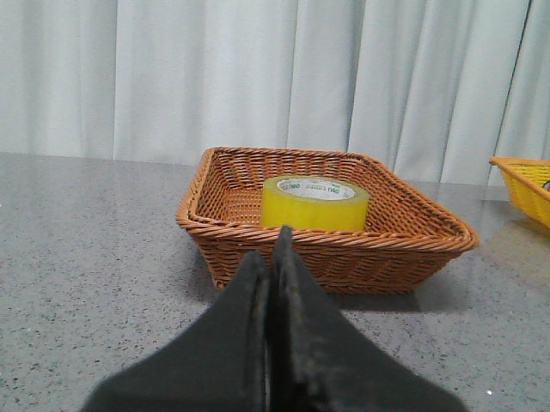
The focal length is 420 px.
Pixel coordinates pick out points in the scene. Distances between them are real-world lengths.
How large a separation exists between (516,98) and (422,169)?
8.20 inches

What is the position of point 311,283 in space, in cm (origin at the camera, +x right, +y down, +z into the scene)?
(0.8, 2.2, 9.8)

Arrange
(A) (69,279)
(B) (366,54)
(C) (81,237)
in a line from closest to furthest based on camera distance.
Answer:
(A) (69,279)
(C) (81,237)
(B) (366,54)

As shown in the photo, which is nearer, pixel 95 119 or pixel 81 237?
pixel 81 237

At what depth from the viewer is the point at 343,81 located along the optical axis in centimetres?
76.0

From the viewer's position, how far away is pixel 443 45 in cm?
75.5

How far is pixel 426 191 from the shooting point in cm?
73.8

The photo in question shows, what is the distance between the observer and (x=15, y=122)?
74.9 centimetres

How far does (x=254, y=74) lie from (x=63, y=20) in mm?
327

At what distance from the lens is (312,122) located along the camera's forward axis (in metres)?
0.772

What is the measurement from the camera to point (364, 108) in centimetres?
76.5

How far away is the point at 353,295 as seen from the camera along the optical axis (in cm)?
35.7

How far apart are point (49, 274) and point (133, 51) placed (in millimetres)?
481

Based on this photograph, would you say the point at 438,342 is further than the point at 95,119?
No

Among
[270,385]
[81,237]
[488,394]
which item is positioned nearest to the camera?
[270,385]

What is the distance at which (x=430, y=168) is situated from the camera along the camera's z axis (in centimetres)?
82.6

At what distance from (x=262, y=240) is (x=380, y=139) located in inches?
21.47

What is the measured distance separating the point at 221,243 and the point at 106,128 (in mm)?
542

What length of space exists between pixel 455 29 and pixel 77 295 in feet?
2.410

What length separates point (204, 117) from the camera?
767 millimetres

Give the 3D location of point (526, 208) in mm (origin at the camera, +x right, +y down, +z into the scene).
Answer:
(342, 29, 579)

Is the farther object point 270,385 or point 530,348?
point 530,348

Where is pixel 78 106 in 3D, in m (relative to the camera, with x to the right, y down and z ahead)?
(-0.345, -0.142, 0.743)
